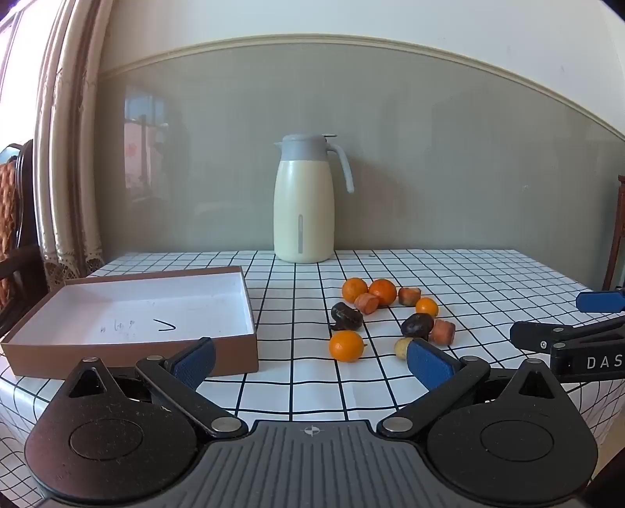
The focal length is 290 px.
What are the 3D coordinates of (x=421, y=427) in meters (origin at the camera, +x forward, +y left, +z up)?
(0.058, -0.026, -0.037)

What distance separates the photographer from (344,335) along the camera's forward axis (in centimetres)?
30.4

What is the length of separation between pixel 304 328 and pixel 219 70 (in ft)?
2.198

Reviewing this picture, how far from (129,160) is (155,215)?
0.183 metres

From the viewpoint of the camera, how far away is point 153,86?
23.37 inches

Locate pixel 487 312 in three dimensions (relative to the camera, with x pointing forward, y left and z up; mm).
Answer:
(402, -278, -68)

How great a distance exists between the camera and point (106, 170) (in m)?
0.651

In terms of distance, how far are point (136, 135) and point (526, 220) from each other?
1.193 metres

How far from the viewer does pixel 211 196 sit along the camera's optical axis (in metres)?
0.698

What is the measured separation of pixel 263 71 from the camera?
0.606m

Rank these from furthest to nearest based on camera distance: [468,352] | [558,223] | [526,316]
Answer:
[558,223] > [526,316] > [468,352]

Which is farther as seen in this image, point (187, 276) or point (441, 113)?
point (441, 113)

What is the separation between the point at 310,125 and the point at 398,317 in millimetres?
509

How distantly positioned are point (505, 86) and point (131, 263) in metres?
1.163

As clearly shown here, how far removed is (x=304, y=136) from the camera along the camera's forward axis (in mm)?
552

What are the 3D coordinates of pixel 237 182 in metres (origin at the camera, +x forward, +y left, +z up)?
(0.691, 0.186, 0.218)

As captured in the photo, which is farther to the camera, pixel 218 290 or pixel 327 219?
pixel 327 219

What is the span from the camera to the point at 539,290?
472 millimetres

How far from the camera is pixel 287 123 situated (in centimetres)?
65.3

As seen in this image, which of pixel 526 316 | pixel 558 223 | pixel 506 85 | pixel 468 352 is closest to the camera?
pixel 468 352

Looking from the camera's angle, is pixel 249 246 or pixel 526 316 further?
pixel 249 246

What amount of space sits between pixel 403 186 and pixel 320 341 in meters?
0.524

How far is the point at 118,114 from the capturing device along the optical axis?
0.606m
